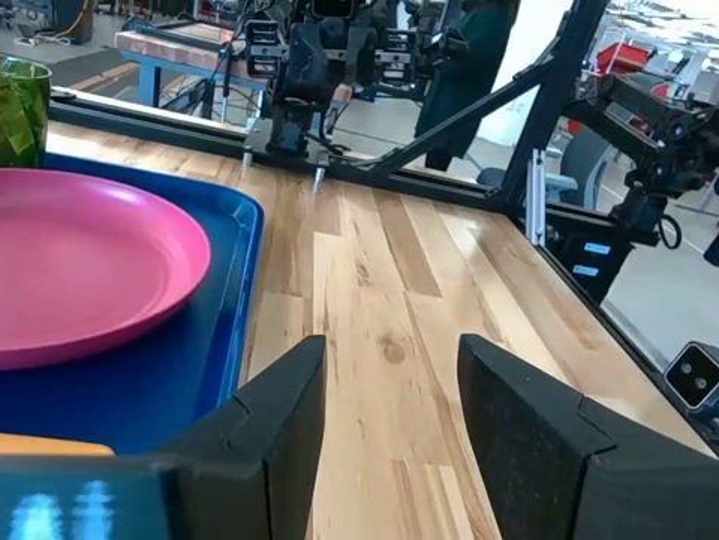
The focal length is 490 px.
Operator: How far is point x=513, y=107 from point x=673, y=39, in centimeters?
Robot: It comes to 322.7 cm.
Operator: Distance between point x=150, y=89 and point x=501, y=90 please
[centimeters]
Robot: Around 141.5 cm.
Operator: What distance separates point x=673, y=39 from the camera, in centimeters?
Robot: Roughly 311.2 cm from the viewpoint.
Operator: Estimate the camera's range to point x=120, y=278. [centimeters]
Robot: Depth: 36.7 cm.
